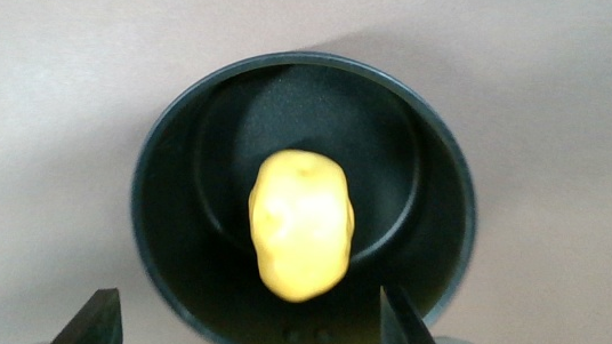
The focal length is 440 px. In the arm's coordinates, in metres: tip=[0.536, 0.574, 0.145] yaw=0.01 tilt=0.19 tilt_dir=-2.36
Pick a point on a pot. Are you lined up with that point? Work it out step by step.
Pot: at (375, 160)
Where the gripper would land: (278, 206)
Error right in the image ≈ 0.056 m
Error up in the image ≈ 0.009 m
Image right, in the arm's axes = (cos(yaw), sin(yaw)) = (cos(0.01), sin(0.01)) = (1.000, 0.010)
Image up, in the arm's axes = (-sin(yaw), cos(yaw)) = (-0.010, 1.000)
Move = error right × image right + error up × image up = 0.056 × (1.000, 0.010) + 0.009 × (-0.010, 1.000) = (0.056, 0.010) m
Target = tip + move = (0.536, 0.574) + (0.056, 0.010) = (0.592, 0.584) m
Length of the move = √(0.056² + 0.010²) = 0.057 m
Lined up (within 0.02 m)? 0.057 ≥ 0.02, so no
